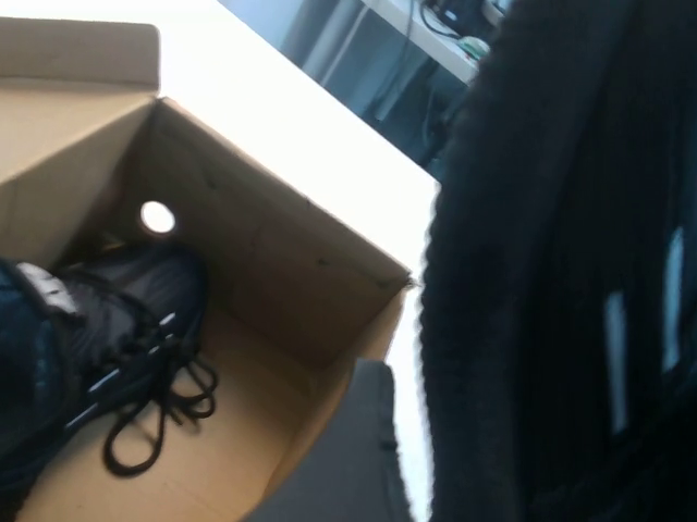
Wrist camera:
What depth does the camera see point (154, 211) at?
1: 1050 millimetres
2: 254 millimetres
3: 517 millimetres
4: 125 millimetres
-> 3
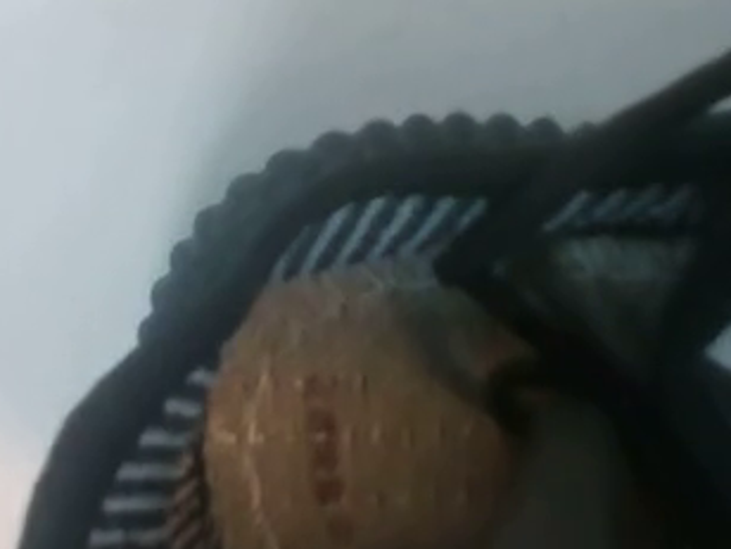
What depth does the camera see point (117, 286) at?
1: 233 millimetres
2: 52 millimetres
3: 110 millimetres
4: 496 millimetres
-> 1
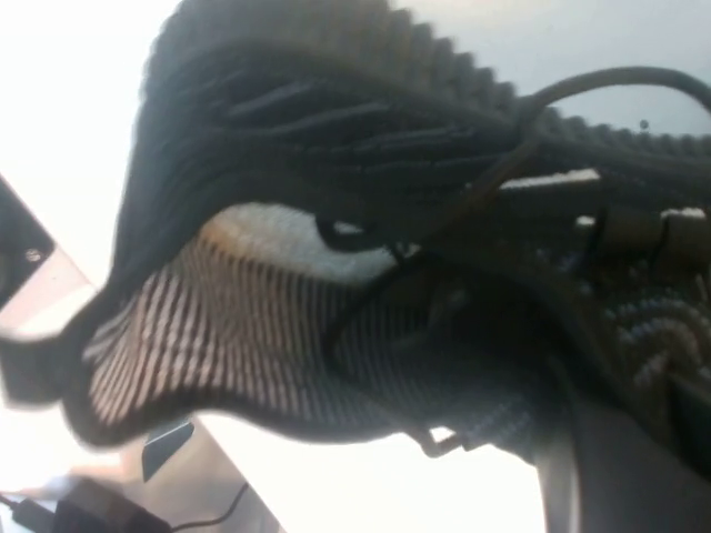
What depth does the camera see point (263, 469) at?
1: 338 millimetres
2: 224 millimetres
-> 1
